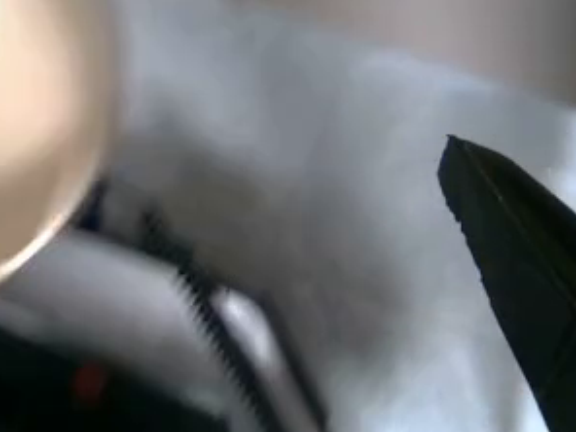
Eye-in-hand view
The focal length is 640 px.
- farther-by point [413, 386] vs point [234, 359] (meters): 0.255
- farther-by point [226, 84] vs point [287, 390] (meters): 0.195
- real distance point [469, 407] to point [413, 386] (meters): 0.066
